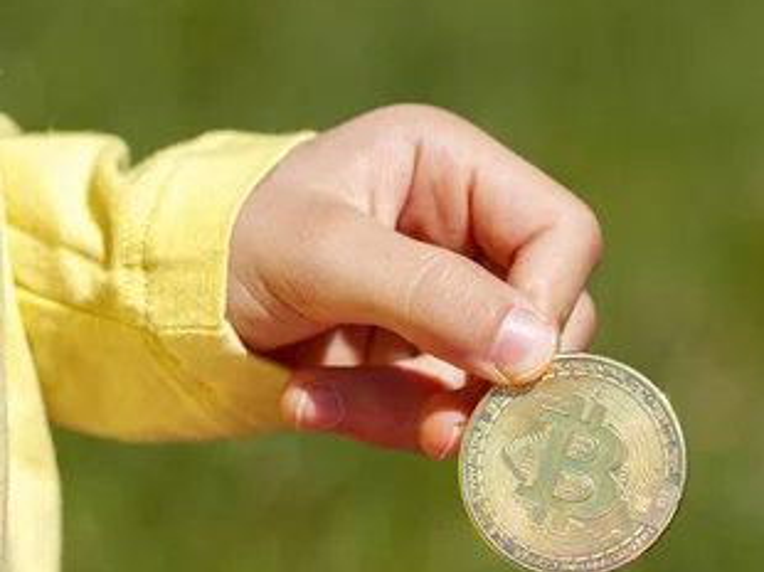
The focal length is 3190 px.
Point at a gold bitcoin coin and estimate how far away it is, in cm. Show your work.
Location: (573, 467)
Opposite edges: (471, 516), (676, 420)
Apparent size = √((676 - 471)² + (516 - 420)²) = 226 px
Real size ≈ 4.0 cm
Distance from the camera = focal length · real size / apparent size = 3190 · 4.0 / 226 = 56.5 cm
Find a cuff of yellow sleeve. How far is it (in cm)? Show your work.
Location: (198, 269)
Opposite edges: (191, 141), (215, 427)
Apparent size = √((215 - 191)² + (427 - 141)²) = 287 px
Real size ≈ 5.3 cm
Distance from the camera = focal length · real size / apparent size = 3190 · 5.3 / 287 = 58.9 cm
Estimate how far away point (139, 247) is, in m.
0.583
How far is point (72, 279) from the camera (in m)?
0.589
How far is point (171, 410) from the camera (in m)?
0.610
